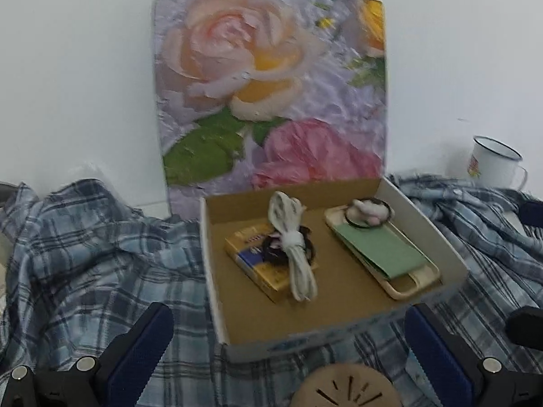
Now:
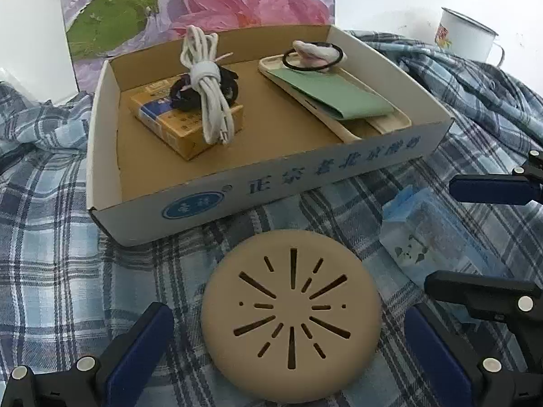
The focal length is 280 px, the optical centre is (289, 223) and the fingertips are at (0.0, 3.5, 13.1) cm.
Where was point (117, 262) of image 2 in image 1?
[228, 373]
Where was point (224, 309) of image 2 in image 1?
out of view
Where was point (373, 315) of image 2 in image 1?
out of view
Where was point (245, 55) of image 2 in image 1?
[313, 205]
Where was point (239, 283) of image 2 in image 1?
[316, 395]
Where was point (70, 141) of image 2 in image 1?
[174, 265]
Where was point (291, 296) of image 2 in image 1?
[347, 404]
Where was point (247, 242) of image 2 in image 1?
[320, 369]
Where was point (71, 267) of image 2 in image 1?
[182, 369]
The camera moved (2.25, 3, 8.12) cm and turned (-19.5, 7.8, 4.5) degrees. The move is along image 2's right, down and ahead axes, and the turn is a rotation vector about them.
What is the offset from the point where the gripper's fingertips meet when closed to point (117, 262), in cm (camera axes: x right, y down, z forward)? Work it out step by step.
In image 1: (228, 373)
Lens distortion: too large to triangulate
Estimated depth ~ 12.3 cm
Right of the camera ~ -8.8 cm
Down from the camera ~ 2.0 cm
From the fingertips = (right, down, depth) - fingertips = (-8.8, 2.0, 12.3) - (0.0, 3.5, 13.1) = (-8.8, -1.5, -0.8) cm
Would closing now pinch that exact spot? no
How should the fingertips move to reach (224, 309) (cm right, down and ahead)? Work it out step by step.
In image 1: out of view, so can't triangulate
Estimated depth ~ 11.3 cm
Right of the camera ~ -2.8 cm
Down from the camera ~ 3.6 cm
From the fingertips = (right, down, depth) - fingertips = (-2.8, 3.6, 11.3) - (0.0, 3.5, 13.1) = (-2.8, 0.1, -1.8) cm
Would closing now pinch that exact spot? maybe
